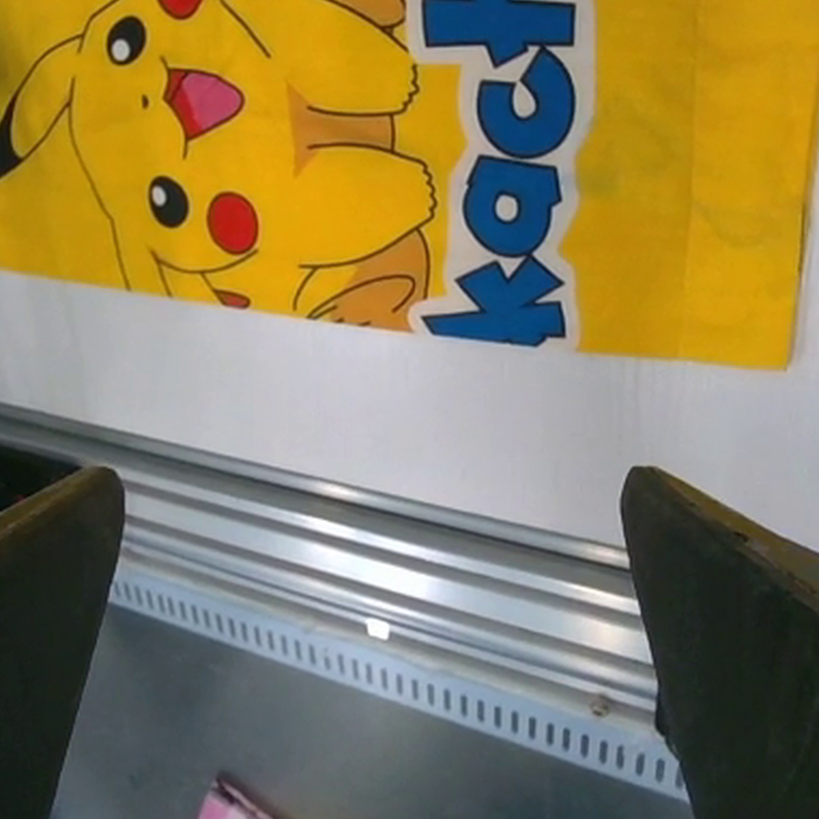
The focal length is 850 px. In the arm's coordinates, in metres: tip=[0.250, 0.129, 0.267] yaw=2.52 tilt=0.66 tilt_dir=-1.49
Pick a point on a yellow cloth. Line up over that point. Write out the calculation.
Yellow cloth: pixel (235, 33)
Spot straight below the gripper: (642, 212)
Error right in the image ≈ -0.204 m
Error up in the image ≈ 0.069 m
Image right, in the arm's axes = (cos(yaw), sin(yaw)) = (cos(2.52), sin(2.52)) = (-0.813, 0.582)
Image up, in the arm's axes = (-sin(yaw), cos(yaw)) = (-0.582, -0.813)
Move = error right · image right + error up · image up = -0.204 · (-0.813, 0.582) + 0.069 · (-0.582, -0.813) = (0.126, -0.175) m
Goal = tip + move = (0.250, 0.129) + (0.126, -0.175) = (0.376, -0.046) m
Distance to move = √(0.126² + (-0.175)²) = 0.216 m
Already lined up (within 0.02 m)? 0.216 ≥ 0.02, so no
